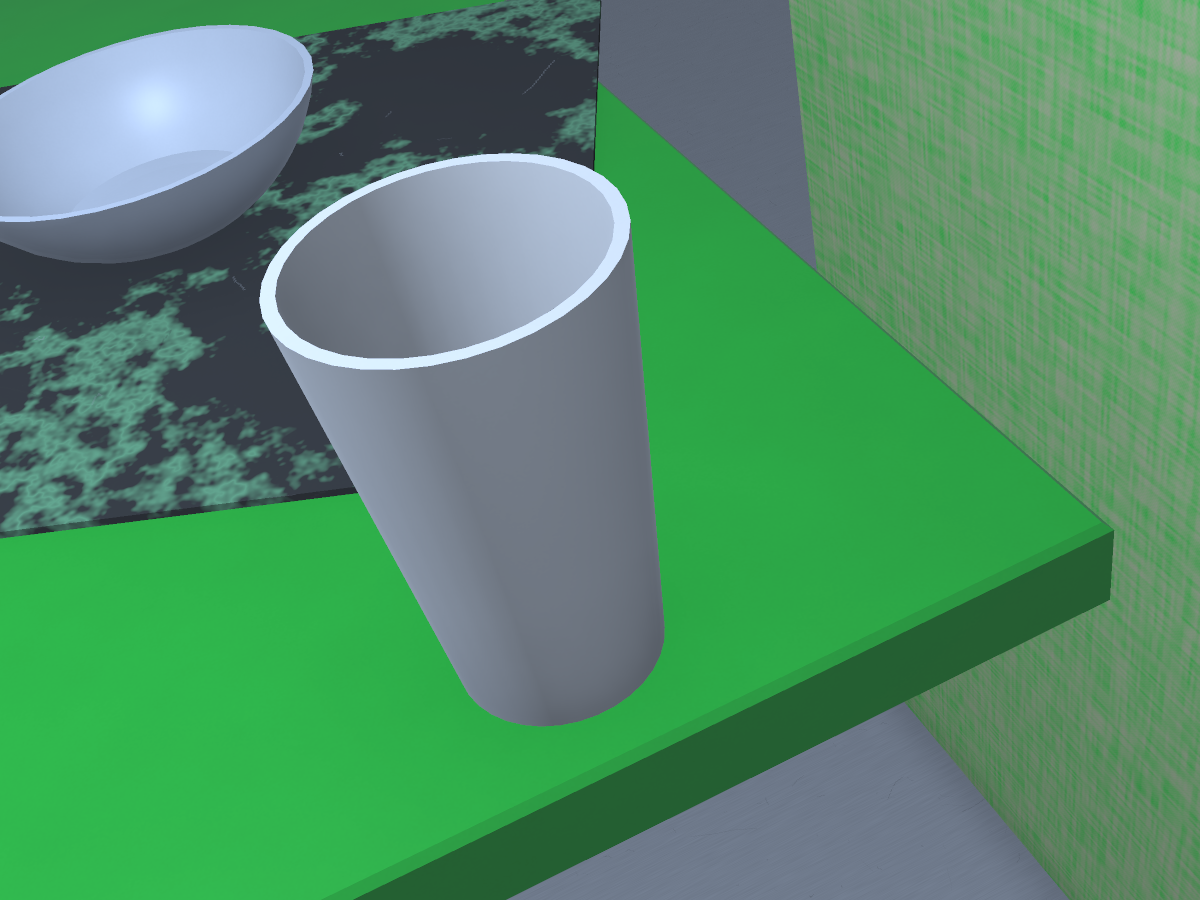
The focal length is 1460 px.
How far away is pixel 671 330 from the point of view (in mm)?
424

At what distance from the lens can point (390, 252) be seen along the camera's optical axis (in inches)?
11.80

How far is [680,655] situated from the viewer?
0.329 meters

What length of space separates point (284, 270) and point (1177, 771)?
0.806 meters

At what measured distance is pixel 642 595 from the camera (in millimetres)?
309

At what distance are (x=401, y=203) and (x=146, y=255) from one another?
0.736 feet

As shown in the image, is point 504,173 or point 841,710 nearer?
point 504,173

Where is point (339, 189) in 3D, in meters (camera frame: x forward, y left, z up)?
(0.521, 0.093, 0.093)

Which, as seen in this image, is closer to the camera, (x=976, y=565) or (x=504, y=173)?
(x=504, y=173)

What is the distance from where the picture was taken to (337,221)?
29.0 centimetres

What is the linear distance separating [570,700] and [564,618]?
0.028 meters

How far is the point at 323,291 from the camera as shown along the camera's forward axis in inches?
11.39

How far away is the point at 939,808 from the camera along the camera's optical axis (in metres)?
1.255

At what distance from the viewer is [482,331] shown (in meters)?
0.316

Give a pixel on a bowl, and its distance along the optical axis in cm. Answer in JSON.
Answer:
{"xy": [149, 141], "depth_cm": 55.9}

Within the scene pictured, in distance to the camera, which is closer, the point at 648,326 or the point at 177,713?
the point at 177,713

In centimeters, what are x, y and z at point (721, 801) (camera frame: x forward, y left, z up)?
(130.2, -10.9, -31.4)

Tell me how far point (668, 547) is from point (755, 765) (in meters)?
0.058
